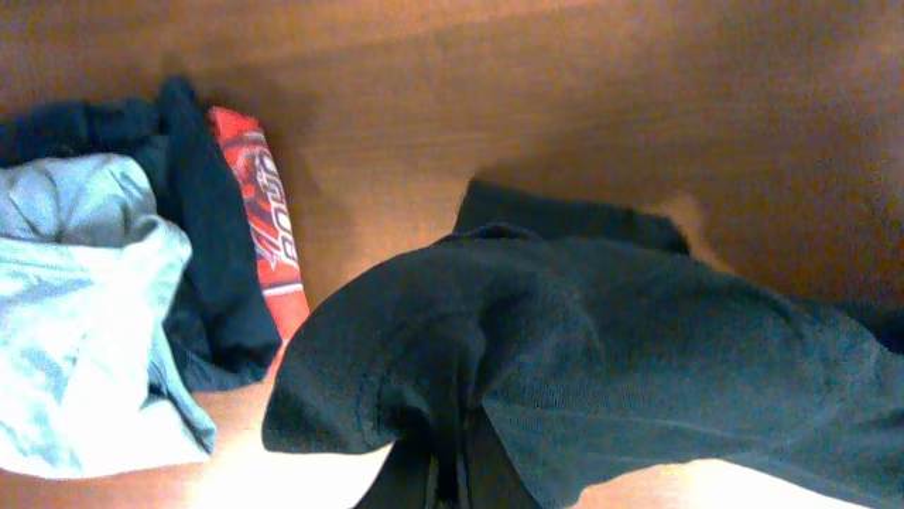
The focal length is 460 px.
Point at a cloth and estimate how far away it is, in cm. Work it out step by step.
Location: (102, 416)
Opposite edges: (108, 154), (108, 474)
Span in the image = 474 − 154 = 320 px
Actual span ≈ 22.2 cm
Distance from the camera = focal length × actual span ÷ span in the image = 460 × 22.2 ÷ 320 = 31.9 cm
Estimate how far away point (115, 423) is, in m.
0.30
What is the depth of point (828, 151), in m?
0.31
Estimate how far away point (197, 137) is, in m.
0.35
